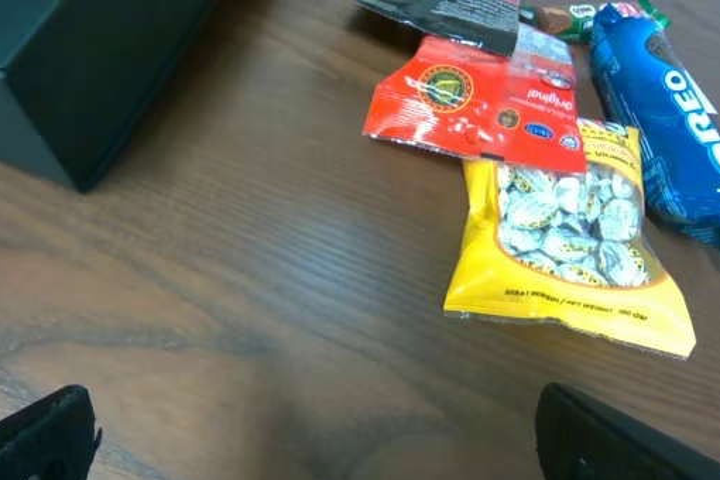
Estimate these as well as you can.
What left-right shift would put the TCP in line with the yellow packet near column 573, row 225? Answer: Right by 12.0 centimeters.
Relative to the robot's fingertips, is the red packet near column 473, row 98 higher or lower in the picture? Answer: Higher.
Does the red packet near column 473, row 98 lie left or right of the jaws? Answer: Right.
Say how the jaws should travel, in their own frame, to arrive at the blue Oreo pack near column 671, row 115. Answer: Right by 21.1 centimeters; up by 3.4 centimeters; forward by 20.4 centimeters.
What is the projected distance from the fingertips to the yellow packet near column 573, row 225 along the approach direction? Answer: 12.2 centimeters.
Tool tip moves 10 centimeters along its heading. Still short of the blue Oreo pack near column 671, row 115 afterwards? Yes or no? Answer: Yes.
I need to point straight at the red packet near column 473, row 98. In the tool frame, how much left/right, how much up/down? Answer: Right by 8.5 centimeters; up by 4.5 centimeters.
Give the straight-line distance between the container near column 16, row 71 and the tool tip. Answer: 14.9 centimeters.
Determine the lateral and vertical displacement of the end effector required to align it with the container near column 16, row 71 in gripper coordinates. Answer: Left by 9.9 centimeters; up by 6.3 centimeters.
